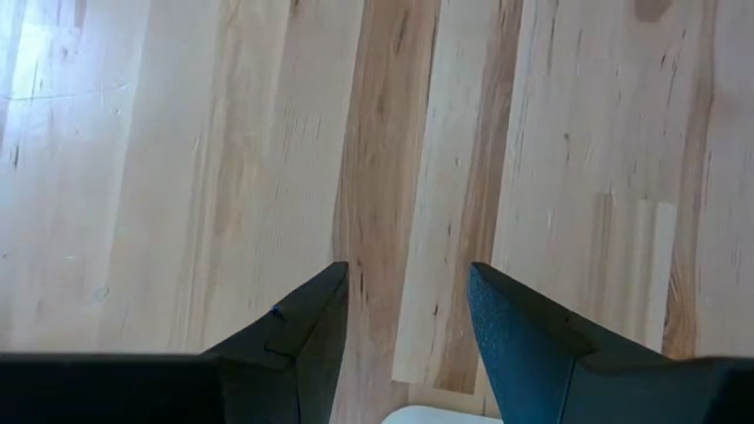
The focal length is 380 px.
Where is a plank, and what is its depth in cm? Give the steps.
Position in the image: (603, 90)
Edges: (505, 153), (680, 175)
Size in the image = √((680 − 505)² + (175 − 153)²) = 176 px
Actual size ≈ 8.9 cm
Distance = focal length × actual size / size in the image = 380 × 8.9 / 176 = 19.2 cm
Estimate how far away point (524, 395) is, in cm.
7.6
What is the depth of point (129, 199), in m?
0.230
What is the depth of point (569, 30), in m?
0.203
